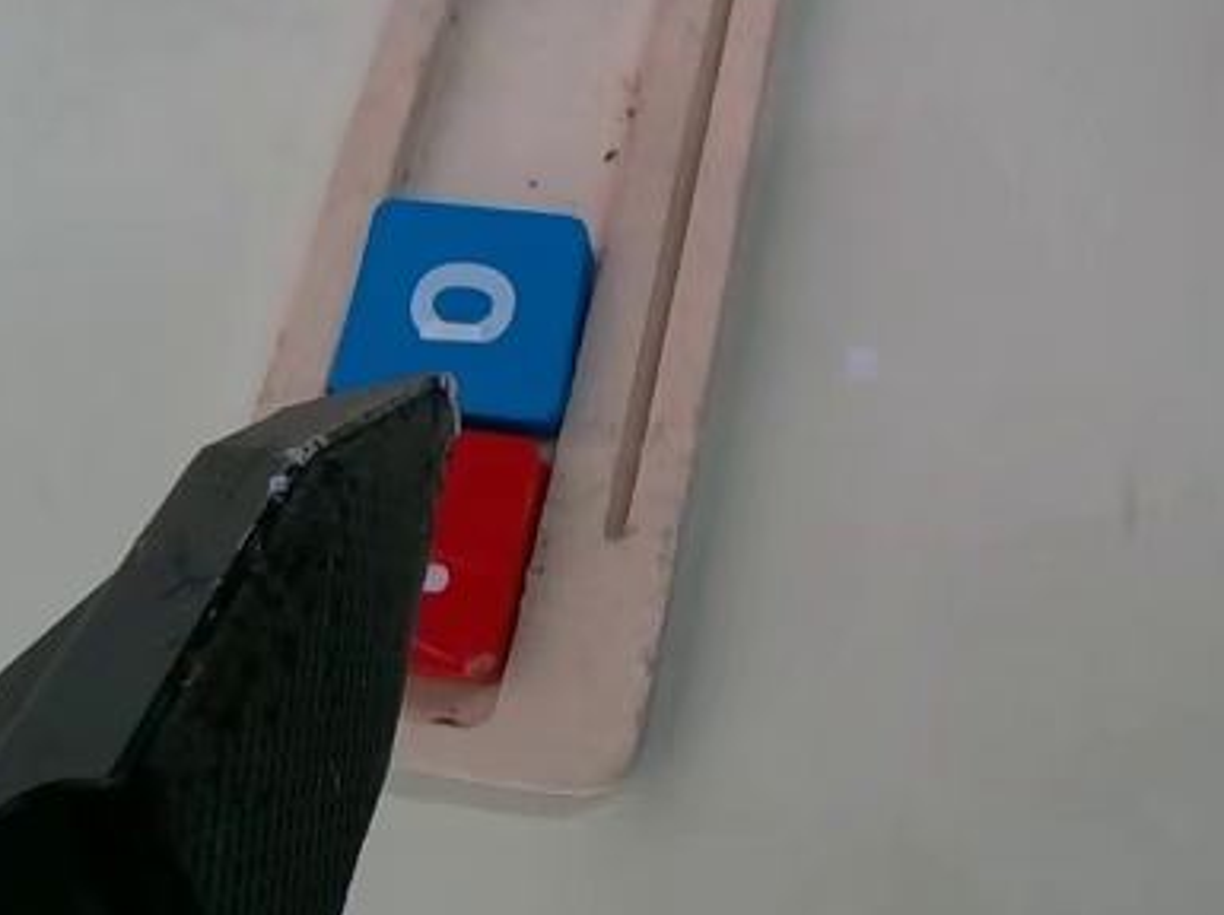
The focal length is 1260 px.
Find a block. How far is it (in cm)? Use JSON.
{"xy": [475, 290], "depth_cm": 17.1}
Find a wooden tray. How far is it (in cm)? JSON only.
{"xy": [580, 20], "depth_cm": 19.9}
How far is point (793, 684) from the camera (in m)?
0.161
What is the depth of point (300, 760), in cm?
7.1
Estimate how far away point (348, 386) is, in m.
0.166
